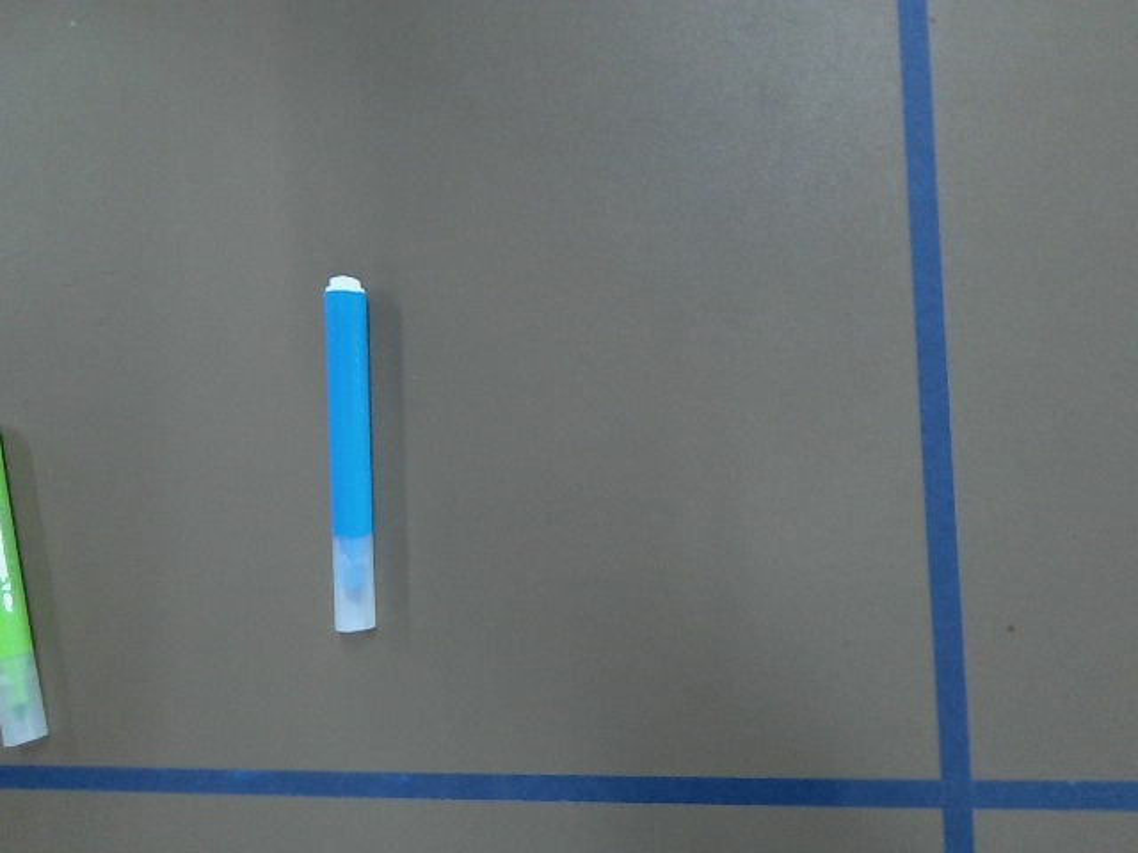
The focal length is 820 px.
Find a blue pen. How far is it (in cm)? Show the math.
Position in the image: (345, 301)
Edge pixels: (345, 276), (356, 629)
Size in the image = √((356 - 345)² + (629 - 276)²) = 353 px
Actual size ≈ 13.5 cm
Depth = focal length · actual size / size in the image = 820 · 13.5 / 353 = 31.4 cm
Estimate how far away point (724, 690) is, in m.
0.299
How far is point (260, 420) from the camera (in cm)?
33.0
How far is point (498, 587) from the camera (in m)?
0.313
